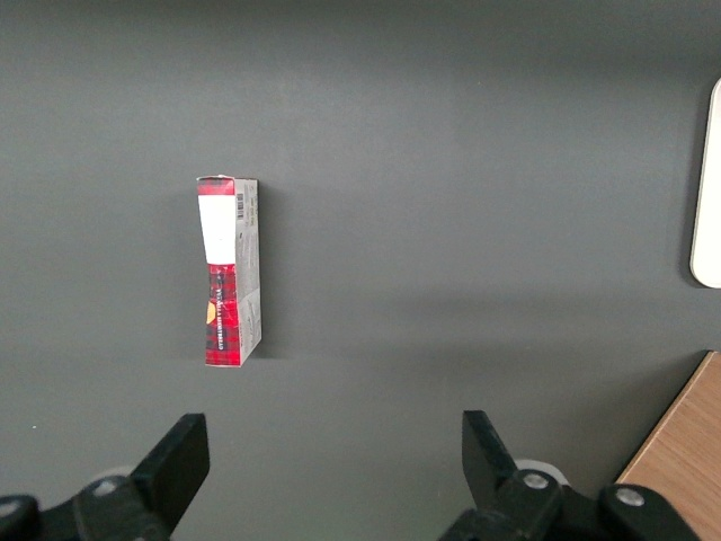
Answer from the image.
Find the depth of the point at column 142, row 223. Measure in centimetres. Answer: 53.2 centimetres.
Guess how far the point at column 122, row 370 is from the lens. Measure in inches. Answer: 22.5 inches.
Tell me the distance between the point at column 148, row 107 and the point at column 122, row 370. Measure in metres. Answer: 0.333 metres.
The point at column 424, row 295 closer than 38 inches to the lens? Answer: Yes.
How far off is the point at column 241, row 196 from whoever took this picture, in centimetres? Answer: 45.3 centimetres.
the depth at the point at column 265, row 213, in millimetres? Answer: 531 millimetres.
